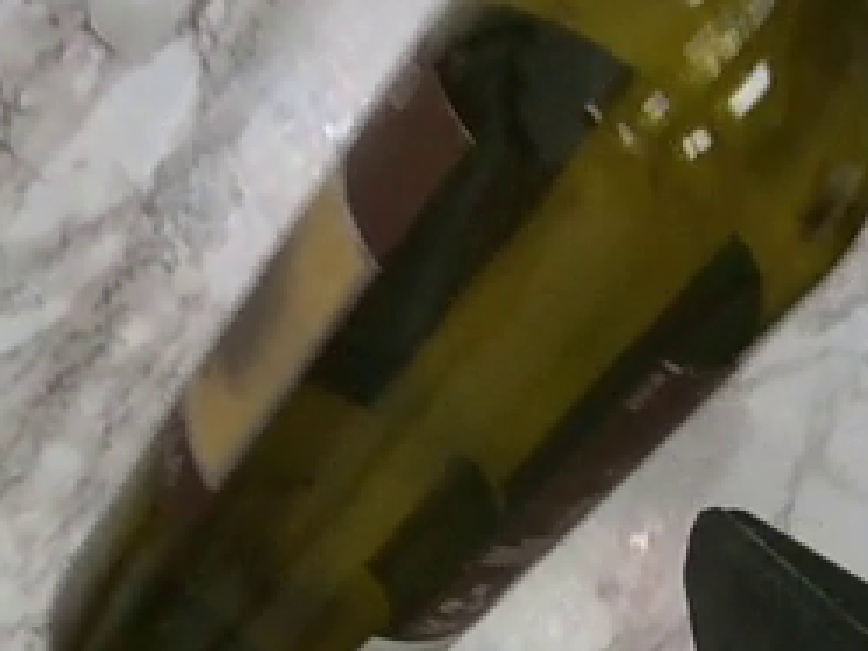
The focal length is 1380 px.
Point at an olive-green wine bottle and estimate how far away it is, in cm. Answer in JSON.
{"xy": [624, 155], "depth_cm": 18.8}
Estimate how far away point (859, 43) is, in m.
0.190
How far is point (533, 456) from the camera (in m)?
0.215
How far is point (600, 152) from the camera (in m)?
0.189
